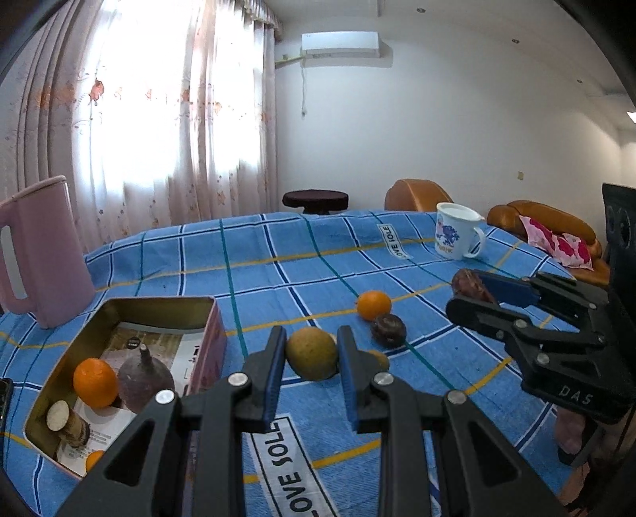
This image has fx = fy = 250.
**Question:** 20 centimeters: is the mug at [457, 235] farther than that from the camera?
**Answer:** yes

**Question:** Estimate depth: the open tin at [211, 342]. Reply in plain English.
**Answer:** Its depth is about 18.3 centimeters.

**Question:** What's farther from the viewpoint: the yellow-green fruit at [312, 352] or the blue checked cloth at [239, 271]? Reply in plain English.
**Answer:** Looks like the blue checked cloth.

